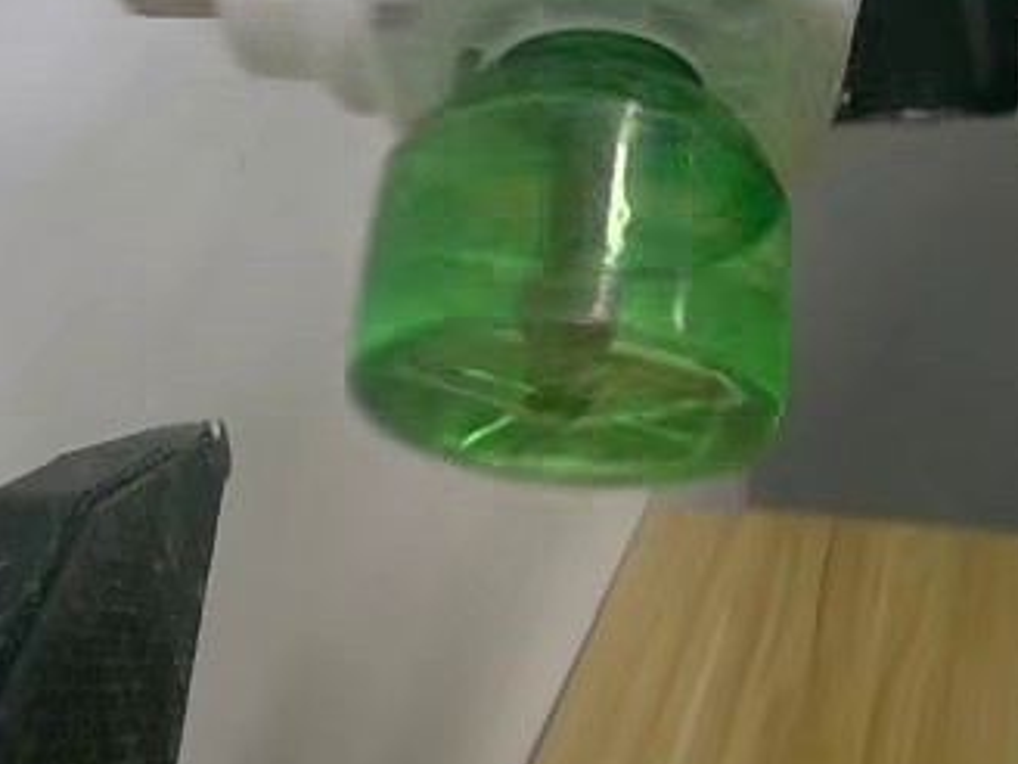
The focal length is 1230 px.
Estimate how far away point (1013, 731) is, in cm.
48.2
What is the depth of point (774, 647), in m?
0.551
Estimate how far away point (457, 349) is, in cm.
10.5
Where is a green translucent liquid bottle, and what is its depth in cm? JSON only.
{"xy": [581, 234], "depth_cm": 10.1}
